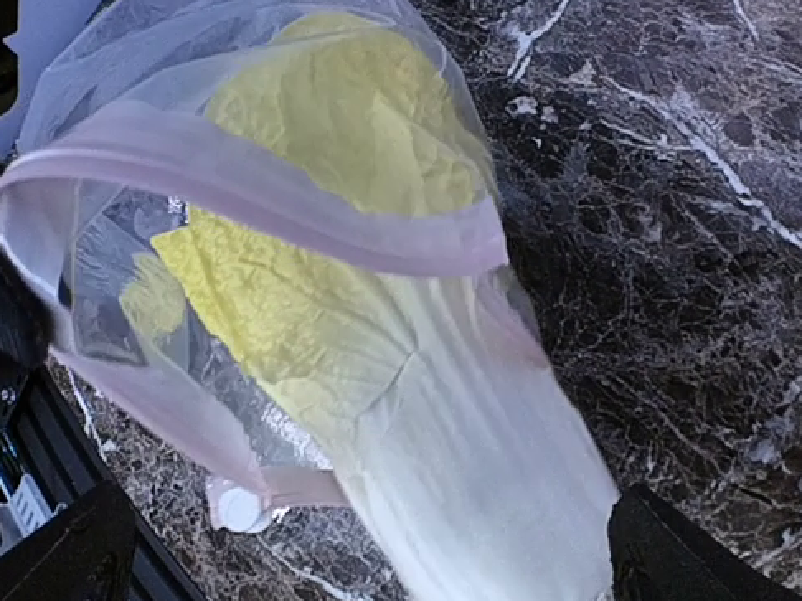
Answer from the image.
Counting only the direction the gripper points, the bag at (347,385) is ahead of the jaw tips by 5.4 centimeters.
